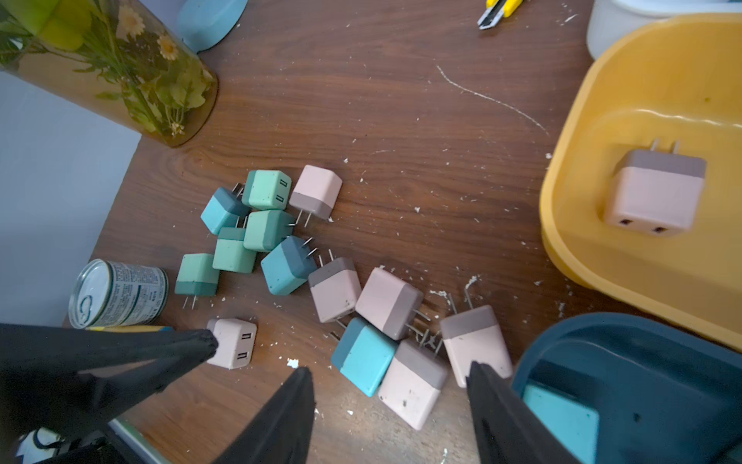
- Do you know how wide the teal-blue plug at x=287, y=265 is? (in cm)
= 5.4
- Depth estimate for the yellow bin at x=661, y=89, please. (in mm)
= 190
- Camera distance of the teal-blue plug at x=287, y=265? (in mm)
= 271
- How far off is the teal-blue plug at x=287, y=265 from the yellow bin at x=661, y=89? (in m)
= 0.340
